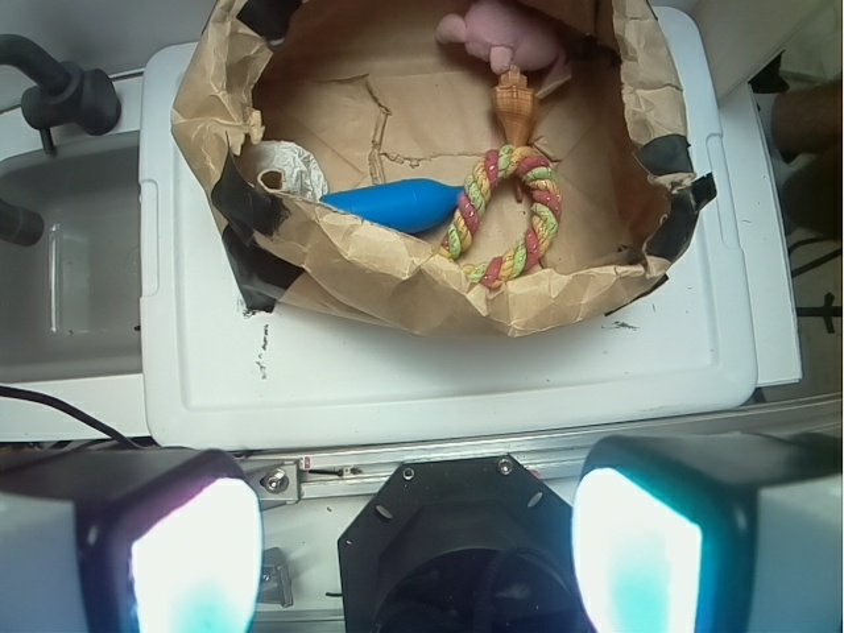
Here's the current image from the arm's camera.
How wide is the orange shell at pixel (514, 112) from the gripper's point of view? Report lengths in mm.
Close to 27 mm.
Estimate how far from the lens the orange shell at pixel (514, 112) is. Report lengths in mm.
That's 270 mm.
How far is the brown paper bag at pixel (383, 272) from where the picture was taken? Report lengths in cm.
Maybe 18.5 cm.
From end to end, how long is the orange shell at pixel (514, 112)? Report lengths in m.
0.047 m.
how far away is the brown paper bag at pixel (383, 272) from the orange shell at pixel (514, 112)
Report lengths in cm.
Just about 16.1 cm.
